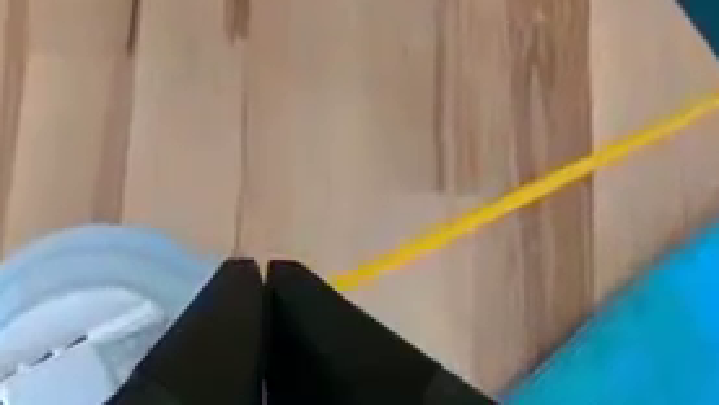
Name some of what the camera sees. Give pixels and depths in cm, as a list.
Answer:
- yellow straw (582, 170): 34.6 cm

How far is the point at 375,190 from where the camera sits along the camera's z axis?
0.336 m

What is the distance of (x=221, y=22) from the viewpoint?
336 millimetres

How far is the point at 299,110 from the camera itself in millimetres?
336

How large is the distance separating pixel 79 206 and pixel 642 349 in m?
0.212

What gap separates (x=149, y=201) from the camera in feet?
1.052

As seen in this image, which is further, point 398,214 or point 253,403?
point 398,214

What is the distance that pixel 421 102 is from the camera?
344 mm

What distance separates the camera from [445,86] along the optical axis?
0.347 meters

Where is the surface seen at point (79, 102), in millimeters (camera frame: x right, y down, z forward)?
(-111, -40, 321)

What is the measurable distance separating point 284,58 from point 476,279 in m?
0.113

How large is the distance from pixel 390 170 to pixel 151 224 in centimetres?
9.5

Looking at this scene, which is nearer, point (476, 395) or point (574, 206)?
point (476, 395)

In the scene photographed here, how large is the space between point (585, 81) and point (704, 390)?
121mm

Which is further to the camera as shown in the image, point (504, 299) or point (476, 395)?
point (504, 299)

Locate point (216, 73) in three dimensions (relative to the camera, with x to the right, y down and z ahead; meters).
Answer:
(-0.057, -0.051, 0.333)

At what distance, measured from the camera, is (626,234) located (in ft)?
1.147

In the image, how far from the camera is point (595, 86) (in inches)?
14.01
